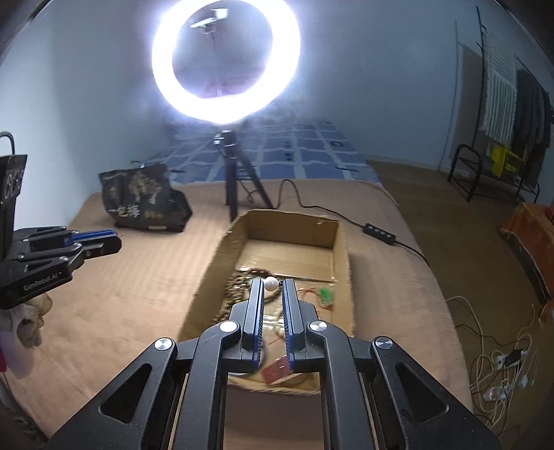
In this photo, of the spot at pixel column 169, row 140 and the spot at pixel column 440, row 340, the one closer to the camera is the spot at pixel column 440, row 340.
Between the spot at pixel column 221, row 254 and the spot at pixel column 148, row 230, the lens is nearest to the spot at pixel column 221, row 254.
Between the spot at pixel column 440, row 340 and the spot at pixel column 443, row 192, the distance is 1.484 metres.
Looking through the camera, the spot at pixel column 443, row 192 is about 1.197 metres away.
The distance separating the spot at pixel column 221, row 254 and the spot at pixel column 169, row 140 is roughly 1.100 metres.
